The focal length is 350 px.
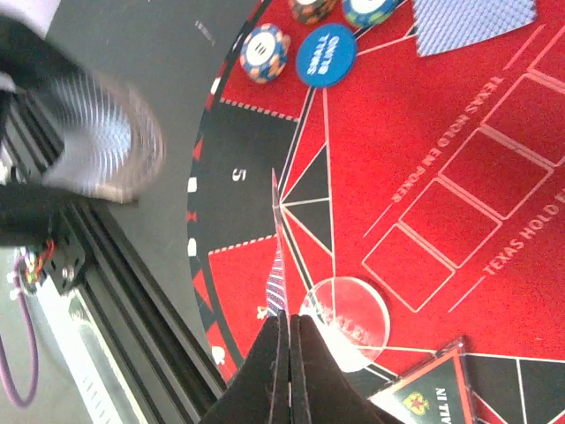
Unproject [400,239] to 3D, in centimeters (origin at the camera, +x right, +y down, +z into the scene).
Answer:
(7.8, 1.7, 22.1)

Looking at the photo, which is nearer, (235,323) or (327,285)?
(327,285)

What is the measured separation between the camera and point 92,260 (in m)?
0.39

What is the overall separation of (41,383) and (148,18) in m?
0.46

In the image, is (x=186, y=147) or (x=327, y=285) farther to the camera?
(x=186, y=147)

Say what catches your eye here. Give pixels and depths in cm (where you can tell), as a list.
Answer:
- single card (275, 286)
- black triangle marker (433, 392): 19.5 cm
- clear round disc (346, 322)

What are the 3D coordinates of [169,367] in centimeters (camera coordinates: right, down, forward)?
(-10.1, 14.2, 31.6)

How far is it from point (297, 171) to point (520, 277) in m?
0.16

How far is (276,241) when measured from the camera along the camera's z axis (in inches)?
10.60

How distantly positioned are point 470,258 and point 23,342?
540 millimetres

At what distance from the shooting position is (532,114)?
191 mm

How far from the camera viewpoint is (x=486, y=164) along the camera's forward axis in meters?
0.20

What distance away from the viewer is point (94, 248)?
39.3 centimetres

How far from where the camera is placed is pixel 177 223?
0.33 m

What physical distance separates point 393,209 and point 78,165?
18.4 cm

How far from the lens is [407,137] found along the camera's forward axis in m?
0.23

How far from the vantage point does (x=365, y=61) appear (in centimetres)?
24.6

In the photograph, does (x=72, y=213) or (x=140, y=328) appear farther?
(x=72, y=213)
